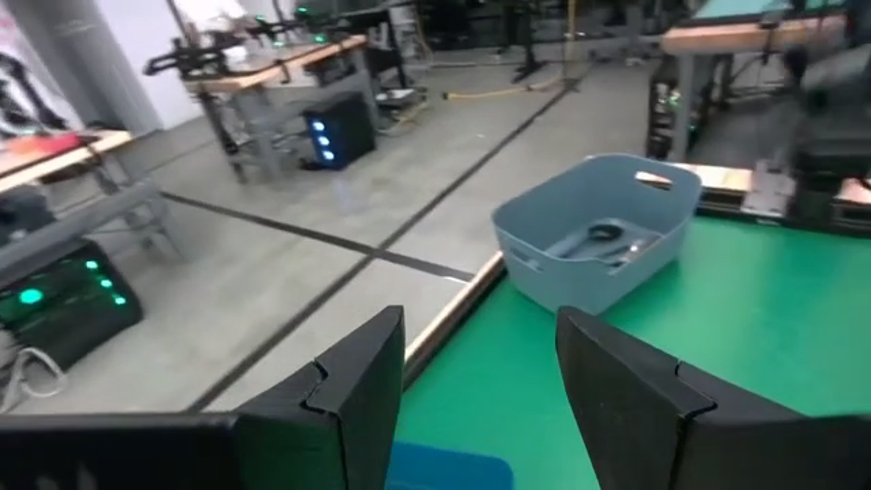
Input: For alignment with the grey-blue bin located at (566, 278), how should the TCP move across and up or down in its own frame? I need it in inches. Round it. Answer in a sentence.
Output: Aligning the claw with the grey-blue bin located at (566, 278) in the gripper frame takes 5 inches to the right and 6 inches down.
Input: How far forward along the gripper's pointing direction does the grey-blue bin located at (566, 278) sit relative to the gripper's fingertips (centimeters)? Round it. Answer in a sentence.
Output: The approach-axis offset between the TCP and the grey-blue bin located at (566, 278) is 39 centimeters.
